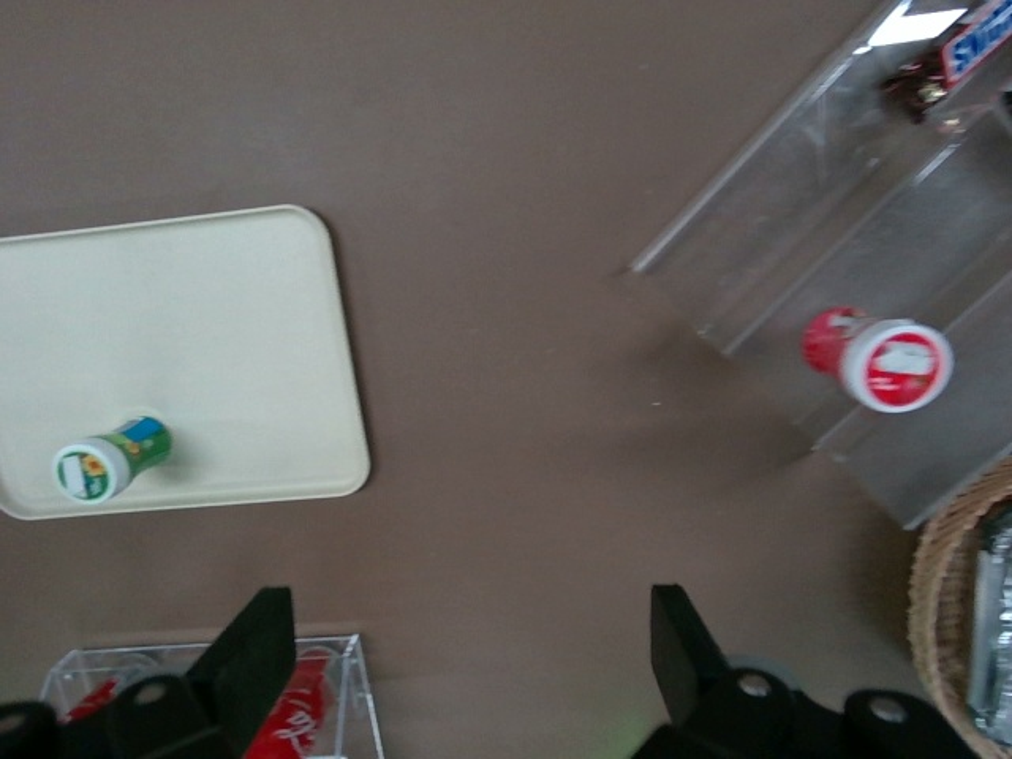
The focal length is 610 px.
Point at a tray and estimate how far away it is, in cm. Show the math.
Pixel: (207, 317)
Edges: (166, 220), (187, 507)
Apparent size = sqrt((187 - 166)^2 + (507 - 220)^2) = 288 px
True size: about 27.3 cm
Distance = focal length * true size / apparent size = 610 * 27.3 / 288 = 57.8 cm
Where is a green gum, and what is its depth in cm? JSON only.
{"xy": [111, 459], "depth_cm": 49.8}
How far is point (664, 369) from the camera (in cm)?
53.6
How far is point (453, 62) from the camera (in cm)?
48.1
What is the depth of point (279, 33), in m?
0.48
